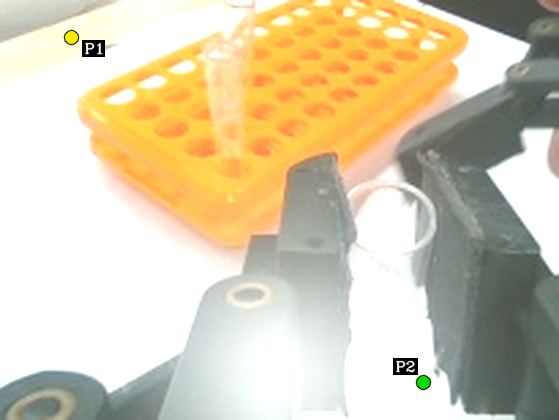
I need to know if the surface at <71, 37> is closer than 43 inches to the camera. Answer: yes
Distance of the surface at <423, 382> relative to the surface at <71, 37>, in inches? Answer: 16.6 inches
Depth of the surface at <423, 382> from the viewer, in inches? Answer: 10.2 inches
